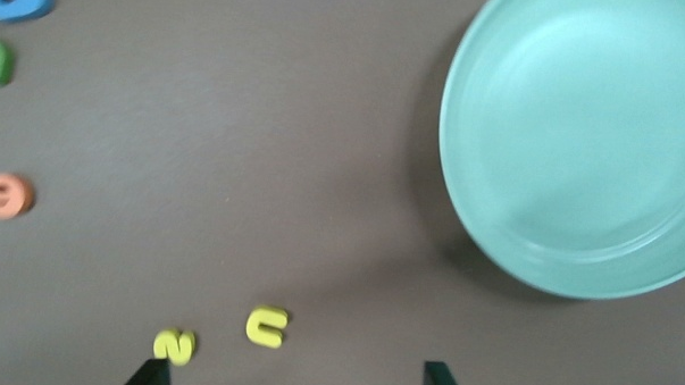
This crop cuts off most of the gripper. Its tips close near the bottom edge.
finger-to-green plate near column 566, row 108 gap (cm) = 21.7
